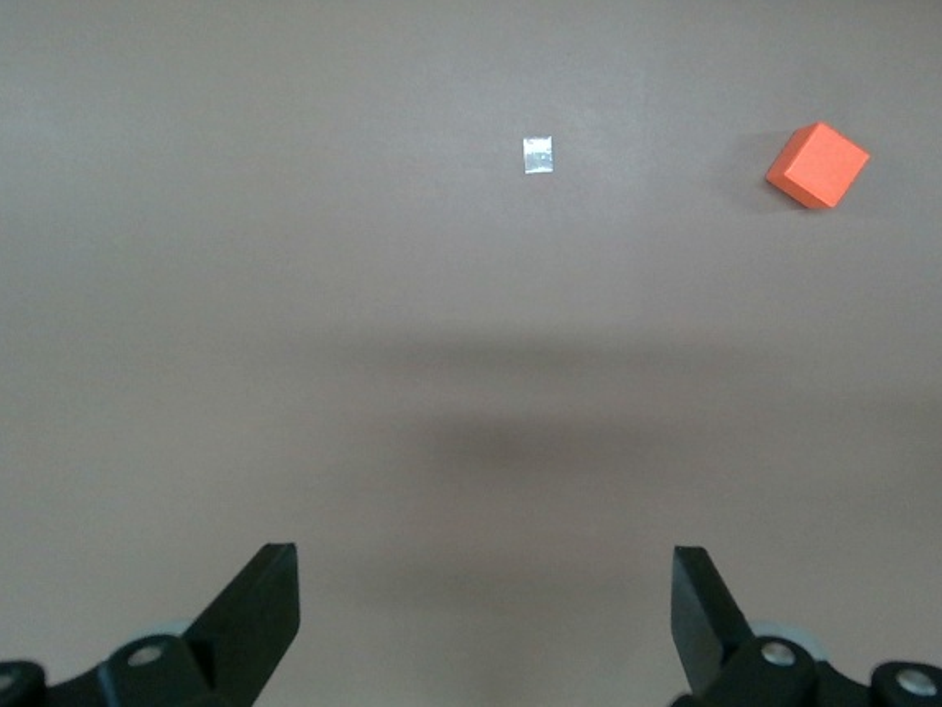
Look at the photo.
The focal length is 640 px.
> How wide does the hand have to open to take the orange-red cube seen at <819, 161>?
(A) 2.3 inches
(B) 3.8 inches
(A)
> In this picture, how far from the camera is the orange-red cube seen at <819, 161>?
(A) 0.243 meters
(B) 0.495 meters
(B)
